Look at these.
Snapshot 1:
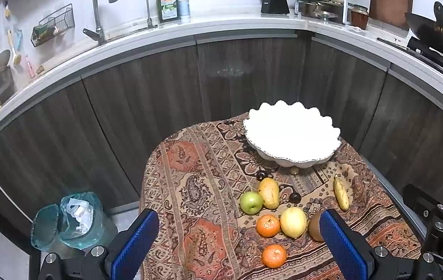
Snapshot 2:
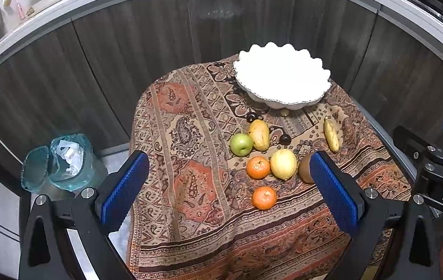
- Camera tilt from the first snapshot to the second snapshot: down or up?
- down
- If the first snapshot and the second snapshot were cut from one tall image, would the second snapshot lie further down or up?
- down
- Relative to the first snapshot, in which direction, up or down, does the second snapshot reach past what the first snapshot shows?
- down
